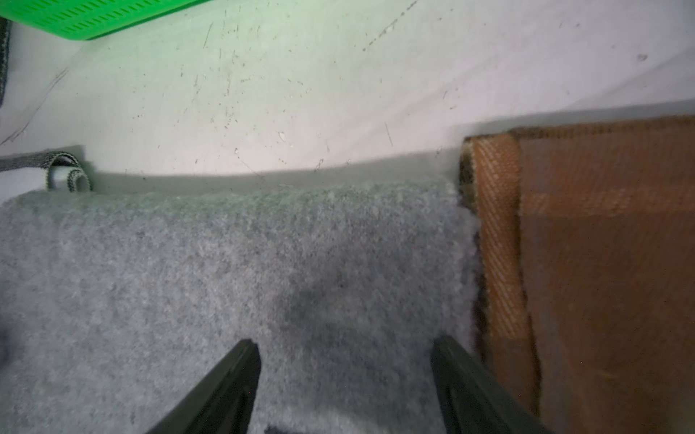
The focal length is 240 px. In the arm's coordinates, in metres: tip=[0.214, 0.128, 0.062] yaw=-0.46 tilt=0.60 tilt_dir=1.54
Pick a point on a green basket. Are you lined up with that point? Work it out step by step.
Green basket: at (80, 20)
Where the gripper would land if it went straight down: (355, 334)
Error right in the picture ≈ -0.216 m
Error up in the picture ≈ 0.192 m
Picture right, in the arm's axes = (cos(yaw), sin(yaw)) = (cos(-0.46), sin(-0.46)) = (0.896, -0.444)
Picture up, in the arm's axes = (-sin(yaw), cos(yaw)) = (0.444, 0.896)
Move = error right · picture right + error up · picture up = -0.216 · (0.896, -0.444) + 0.192 · (0.444, 0.896) = (-0.108, 0.268) m
New position = tip + move = (0.214, 0.128) + (-0.108, 0.268) = (0.106, 0.396) m
Length of the move = √((-0.108)² + 0.268²) = 0.289 m
Lined up (within 0.02 m)? 0.289 ≥ 0.02, so no
